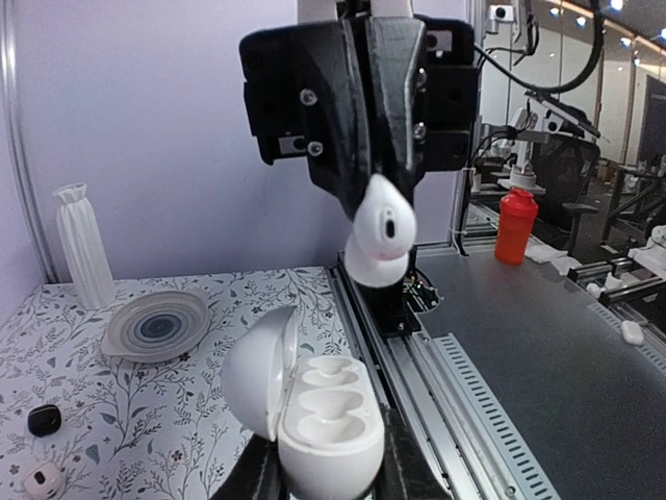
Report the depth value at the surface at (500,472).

The picture puts the surface at (500,472) at a depth of 30.8 centimeters.

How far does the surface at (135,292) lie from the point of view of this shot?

The surface at (135,292) lies at roughly 65.8 centimeters from the camera.

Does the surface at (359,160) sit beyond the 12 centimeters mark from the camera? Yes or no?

No

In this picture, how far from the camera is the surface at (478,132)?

The range from the camera to the surface at (478,132) is 72.4 centimeters.

